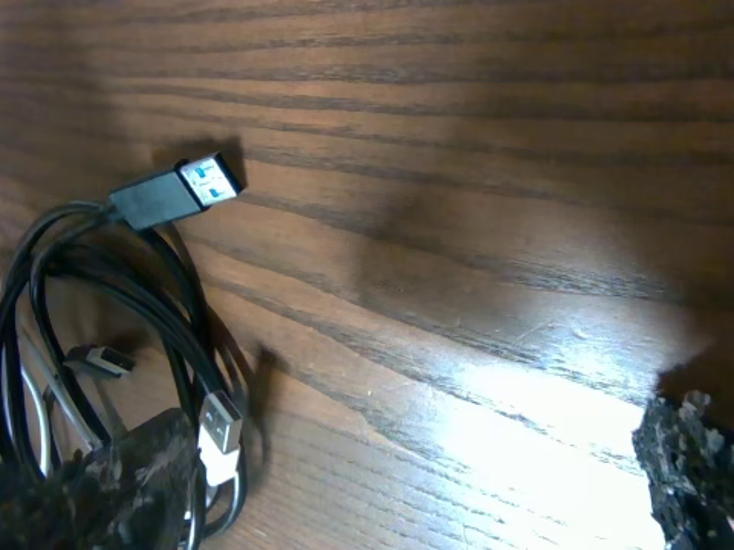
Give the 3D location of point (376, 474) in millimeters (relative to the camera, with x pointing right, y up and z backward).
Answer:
(3, -54, -135)

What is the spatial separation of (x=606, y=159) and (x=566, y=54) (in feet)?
0.066

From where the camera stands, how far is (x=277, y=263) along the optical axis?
0.137 meters

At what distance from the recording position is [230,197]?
0.138 m

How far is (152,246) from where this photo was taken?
15.8 centimetres

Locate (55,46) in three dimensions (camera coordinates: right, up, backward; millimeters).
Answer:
(-100, 74, -169)

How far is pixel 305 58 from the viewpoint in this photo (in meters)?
0.116

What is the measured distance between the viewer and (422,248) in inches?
4.36

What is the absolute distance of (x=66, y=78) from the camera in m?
0.170

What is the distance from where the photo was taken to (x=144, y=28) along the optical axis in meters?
0.143

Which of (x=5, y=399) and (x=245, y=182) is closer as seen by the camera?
(x=245, y=182)

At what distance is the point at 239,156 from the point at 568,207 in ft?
0.283

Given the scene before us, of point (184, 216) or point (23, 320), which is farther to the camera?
point (23, 320)

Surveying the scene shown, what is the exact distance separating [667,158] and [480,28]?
42 mm

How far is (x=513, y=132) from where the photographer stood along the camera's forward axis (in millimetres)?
94

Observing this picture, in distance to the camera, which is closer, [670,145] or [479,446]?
[670,145]

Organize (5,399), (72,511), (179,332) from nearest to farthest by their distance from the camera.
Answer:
(72,511)
(179,332)
(5,399)

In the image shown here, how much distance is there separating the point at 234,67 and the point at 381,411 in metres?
0.096

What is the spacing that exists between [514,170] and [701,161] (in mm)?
32

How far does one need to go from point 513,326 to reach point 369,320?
0.037 m

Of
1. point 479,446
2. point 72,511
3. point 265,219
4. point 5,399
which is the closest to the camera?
point 72,511

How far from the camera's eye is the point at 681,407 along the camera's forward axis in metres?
0.085

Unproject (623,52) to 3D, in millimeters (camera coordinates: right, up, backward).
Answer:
(44, 38, -80)
